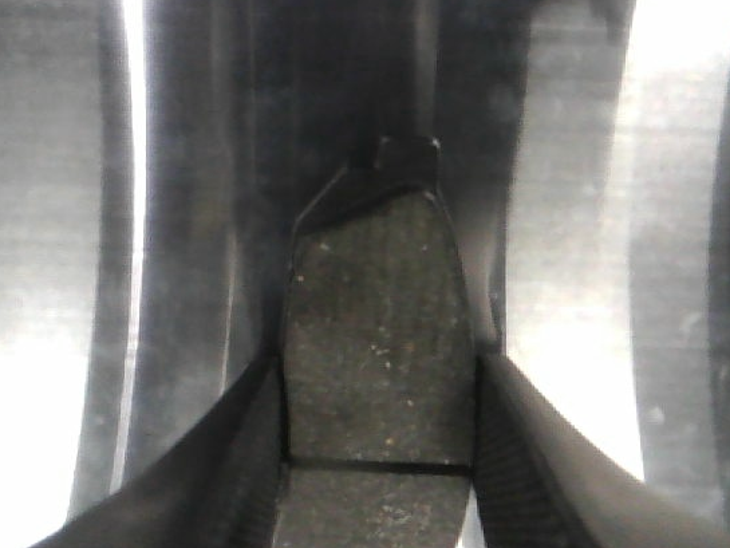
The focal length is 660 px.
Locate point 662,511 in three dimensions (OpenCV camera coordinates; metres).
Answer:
(0.030, 0.024, 0.069)

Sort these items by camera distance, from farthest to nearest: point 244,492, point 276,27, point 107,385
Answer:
point 107,385, point 276,27, point 244,492

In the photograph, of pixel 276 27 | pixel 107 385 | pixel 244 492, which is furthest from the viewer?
pixel 107 385

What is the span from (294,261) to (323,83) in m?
0.032

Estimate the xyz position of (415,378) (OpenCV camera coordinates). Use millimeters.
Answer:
(9, 18, 117)

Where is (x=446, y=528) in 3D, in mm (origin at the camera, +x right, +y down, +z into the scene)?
(15, 47, 125)

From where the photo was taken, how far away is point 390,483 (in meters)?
0.122

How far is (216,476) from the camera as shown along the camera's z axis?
0.082m

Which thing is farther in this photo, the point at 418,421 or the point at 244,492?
the point at 418,421

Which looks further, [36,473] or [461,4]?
[36,473]

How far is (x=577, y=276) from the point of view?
125 mm

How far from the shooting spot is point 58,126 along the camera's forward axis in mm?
117

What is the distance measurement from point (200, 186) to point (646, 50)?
8.2 centimetres

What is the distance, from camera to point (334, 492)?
12.2 centimetres

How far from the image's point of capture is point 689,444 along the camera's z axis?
5.36 inches

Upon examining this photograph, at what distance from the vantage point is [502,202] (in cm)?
12.1

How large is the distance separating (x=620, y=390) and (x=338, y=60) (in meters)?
0.084

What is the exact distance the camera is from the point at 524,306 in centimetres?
12.7

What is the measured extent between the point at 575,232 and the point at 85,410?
10.1 centimetres

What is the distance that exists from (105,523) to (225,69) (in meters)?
0.075

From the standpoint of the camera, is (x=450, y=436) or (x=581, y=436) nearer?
(x=581, y=436)

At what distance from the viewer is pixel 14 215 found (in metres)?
0.121

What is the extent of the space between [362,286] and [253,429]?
2.9cm
